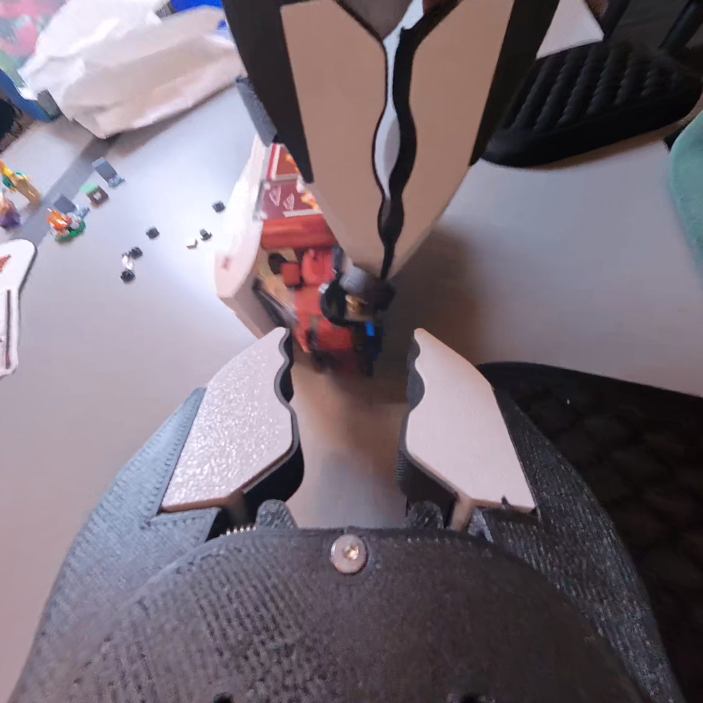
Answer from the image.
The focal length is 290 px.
Could you check if the spot at (266, 118) is closer to the camera than 43 mm?
=> no
depth check: the spot at (9, 508) vs the spot at (394, 120), which is farther
=> The spot at (394, 120) is further away.
How distant is the spot at (429, 32) from the spot at (394, 120)?
=> 261 mm or so.
What's nearer the camera in this picture, the spot at (629, 89) or the spot at (429, 32)?
=> Looks like the spot at (429, 32).
How far off is the spot at (221, 79) from whoever took this picture?
=> Maybe 391 mm.
